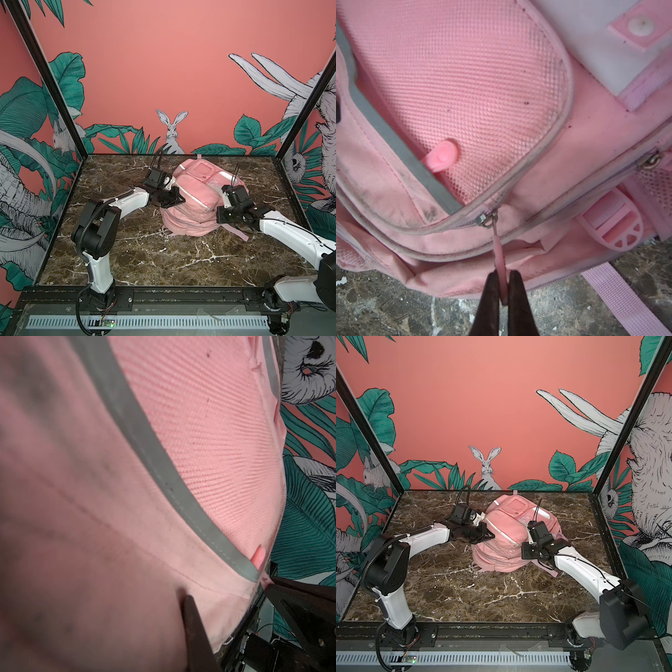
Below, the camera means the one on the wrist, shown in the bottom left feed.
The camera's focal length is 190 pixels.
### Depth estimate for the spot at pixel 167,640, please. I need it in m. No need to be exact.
About 0.07 m from the camera.

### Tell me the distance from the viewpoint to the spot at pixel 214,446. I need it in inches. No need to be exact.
Roughly 3 in from the viewpoint.

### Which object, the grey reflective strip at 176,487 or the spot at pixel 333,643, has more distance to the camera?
The spot at pixel 333,643 is farther.

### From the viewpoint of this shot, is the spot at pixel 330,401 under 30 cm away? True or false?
False

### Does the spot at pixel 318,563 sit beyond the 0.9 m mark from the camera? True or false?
False

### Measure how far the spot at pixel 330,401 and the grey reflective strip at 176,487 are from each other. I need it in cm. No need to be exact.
Close to 64 cm.

